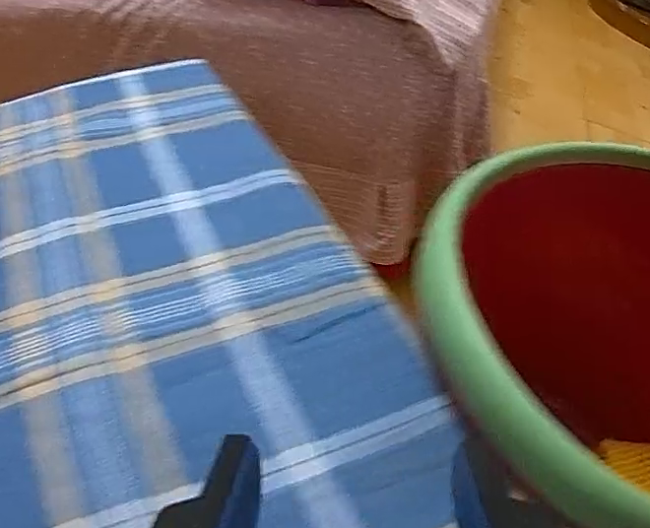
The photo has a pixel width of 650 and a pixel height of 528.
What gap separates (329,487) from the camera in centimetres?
19.8

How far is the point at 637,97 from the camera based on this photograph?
1724 mm

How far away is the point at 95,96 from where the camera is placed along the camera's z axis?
0.362 m

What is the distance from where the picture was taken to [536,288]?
14.28 inches

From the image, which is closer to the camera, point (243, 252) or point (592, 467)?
point (592, 467)

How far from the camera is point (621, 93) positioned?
5.648 feet

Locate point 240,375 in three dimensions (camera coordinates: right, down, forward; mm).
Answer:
(-32, 42, 227)

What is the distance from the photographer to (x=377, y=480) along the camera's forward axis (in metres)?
0.200

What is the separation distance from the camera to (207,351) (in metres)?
0.234

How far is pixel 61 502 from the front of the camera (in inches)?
7.20

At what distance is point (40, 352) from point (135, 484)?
0.238 feet

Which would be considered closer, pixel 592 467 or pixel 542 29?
pixel 592 467

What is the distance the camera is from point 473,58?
0.734 m

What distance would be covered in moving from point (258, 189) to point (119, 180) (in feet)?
0.244

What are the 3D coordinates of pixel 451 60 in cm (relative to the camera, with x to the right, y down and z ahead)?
(15.2, -25.1, 70.4)

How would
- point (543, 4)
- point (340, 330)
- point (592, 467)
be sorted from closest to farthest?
1. point (592, 467)
2. point (340, 330)
3. point (543, 4)

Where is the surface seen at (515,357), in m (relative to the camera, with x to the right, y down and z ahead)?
(0.131, 0.064, 0.400)

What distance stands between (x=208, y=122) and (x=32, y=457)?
0.220 m

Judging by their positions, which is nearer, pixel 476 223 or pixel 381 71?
pixel 476 223

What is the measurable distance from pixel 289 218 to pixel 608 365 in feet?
0.865

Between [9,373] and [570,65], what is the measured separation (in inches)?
77.65

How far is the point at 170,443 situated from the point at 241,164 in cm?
16.5

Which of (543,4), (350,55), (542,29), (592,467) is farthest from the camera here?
(543,4)
